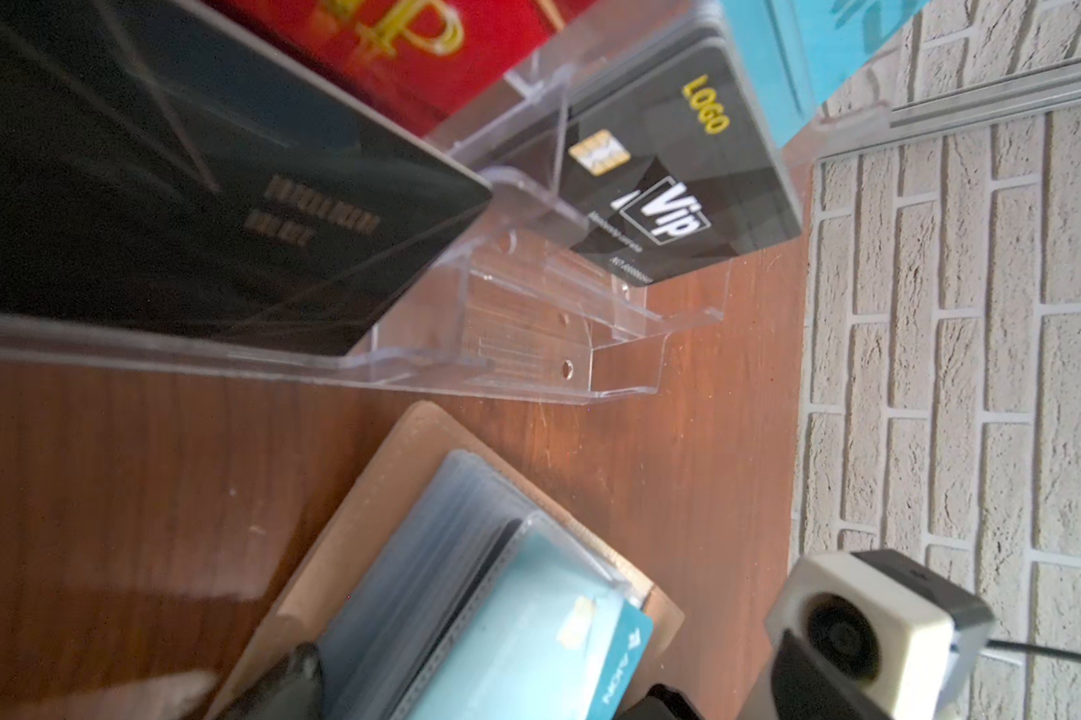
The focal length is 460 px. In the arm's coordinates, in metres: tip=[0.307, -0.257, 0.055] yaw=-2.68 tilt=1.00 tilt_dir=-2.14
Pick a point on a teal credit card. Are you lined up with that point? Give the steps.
Teal credit card: at (529, 667)
Where the gripper would land if lowered vertically: (526, 656)
Offset right in the image ≈ 0.002 m
Offset up in the image ≈ -0.003 m
Image right, in the arm's axes = (cos(yaw), sin(yaw)) = (cos(-2.68), sin(-2.68)) = (-0.895, -0.445)
Image up, in the arm's axes = (-sin(yaw), cos(yaw)) = (0.445, -0.895)
Move = offset right · image right + offset up · image up = 0.002 · (-0.895, -0.445) + (-0.003) · (0.445, -0.895) = (-0.003, 0.002) m
New position = tip + move = (0.307, -0.257) + (-0.003, 0.002) = (0.304, -0.255) m
Distance to move = √((-0.003)² + 0.002²) = 0.004 m
Lined up (within 0.02 m)? 0.004 < 0.02, so yes
